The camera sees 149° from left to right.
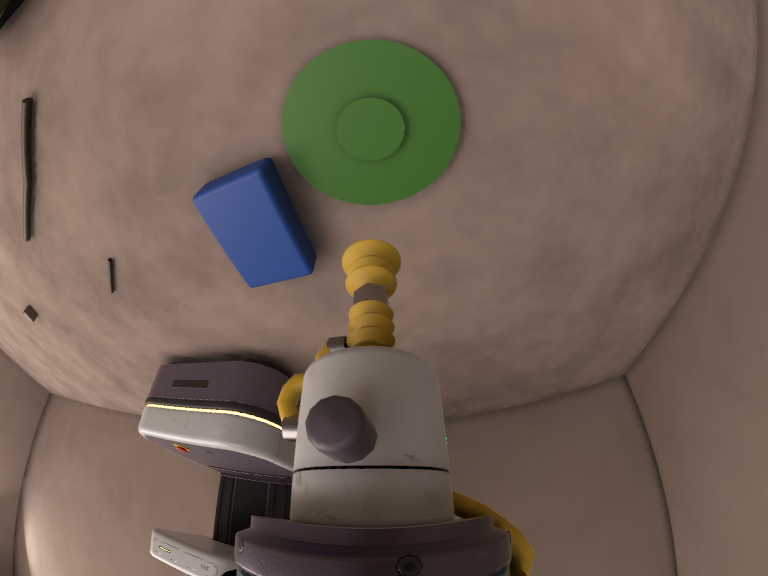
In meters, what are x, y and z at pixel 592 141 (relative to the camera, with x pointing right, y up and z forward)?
(0.304, 0.214, 0.320)

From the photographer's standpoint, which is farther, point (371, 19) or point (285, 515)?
point (285, 515)

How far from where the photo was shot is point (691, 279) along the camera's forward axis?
0.521 metres

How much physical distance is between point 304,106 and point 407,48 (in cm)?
13.6

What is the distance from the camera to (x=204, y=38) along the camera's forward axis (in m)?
0.217

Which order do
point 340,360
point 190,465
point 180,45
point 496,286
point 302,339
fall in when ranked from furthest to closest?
point 190,465
point 302,339
point 496,286
point 180,45
point 340,360

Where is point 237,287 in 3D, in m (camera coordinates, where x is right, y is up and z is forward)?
(-0.276, 0.001, 0.512)

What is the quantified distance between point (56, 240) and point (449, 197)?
2.860 ft

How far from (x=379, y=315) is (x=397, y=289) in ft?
1.418

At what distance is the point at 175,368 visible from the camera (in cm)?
65.0

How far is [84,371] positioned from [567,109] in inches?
76.68

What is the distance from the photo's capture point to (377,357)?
0.227ft

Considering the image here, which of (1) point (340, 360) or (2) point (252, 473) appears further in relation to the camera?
(2) point (252, 473)

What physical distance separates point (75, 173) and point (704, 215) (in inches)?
51.55

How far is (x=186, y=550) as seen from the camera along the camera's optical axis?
0.398 metres

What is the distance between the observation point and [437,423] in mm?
65

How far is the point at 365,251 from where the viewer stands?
116 millimetres

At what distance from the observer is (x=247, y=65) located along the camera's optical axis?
0.834 ft

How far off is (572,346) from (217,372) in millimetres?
937

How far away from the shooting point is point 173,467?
997mm

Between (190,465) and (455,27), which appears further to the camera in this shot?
(190,465)

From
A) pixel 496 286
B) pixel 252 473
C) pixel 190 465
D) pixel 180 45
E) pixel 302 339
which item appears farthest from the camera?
pixel 190 465

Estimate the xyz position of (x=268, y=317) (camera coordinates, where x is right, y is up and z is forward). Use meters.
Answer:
(-0.237, -0.061, 0.575)
